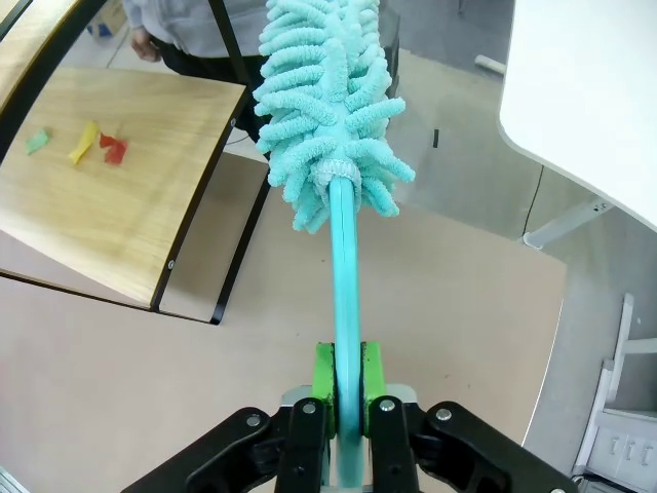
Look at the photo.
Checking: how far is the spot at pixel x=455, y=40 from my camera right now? around 1494 mm
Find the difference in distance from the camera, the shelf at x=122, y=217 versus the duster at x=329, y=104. around 123 mm
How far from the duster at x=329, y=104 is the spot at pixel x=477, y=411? around 381 mm
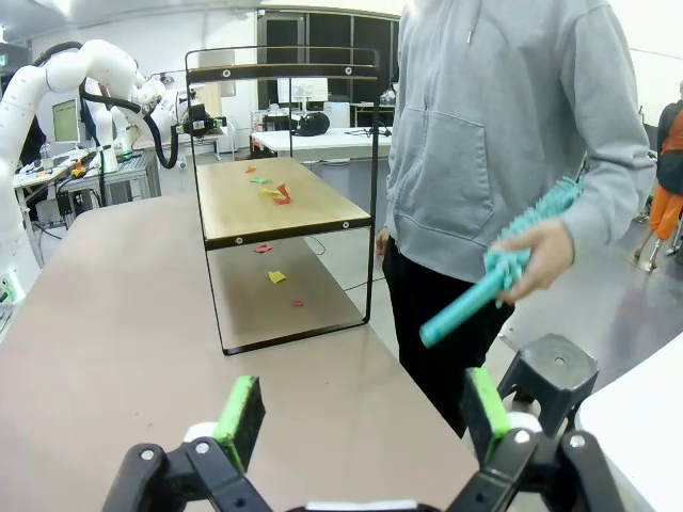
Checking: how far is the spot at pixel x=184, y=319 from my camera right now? around 544 mm
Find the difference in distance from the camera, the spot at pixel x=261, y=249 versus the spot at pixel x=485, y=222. around 179 mm
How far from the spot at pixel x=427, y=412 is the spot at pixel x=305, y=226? around 251 mm
